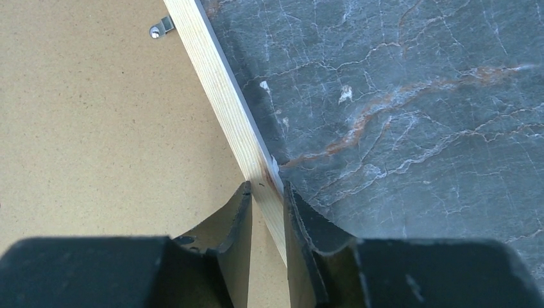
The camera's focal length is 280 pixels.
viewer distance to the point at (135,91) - 7in
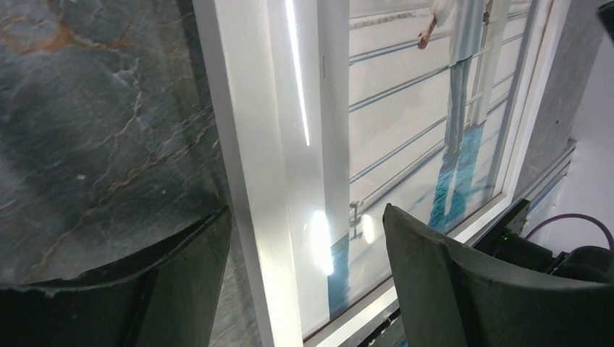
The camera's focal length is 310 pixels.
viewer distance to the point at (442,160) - 10in
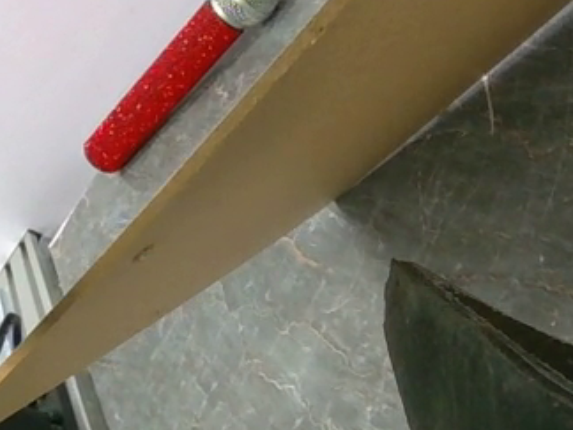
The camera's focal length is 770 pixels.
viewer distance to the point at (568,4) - 15in
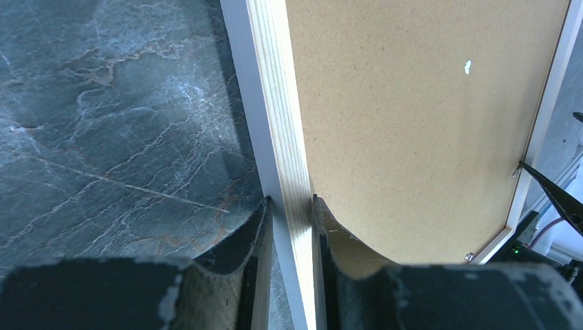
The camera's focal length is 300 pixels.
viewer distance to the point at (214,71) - 5in
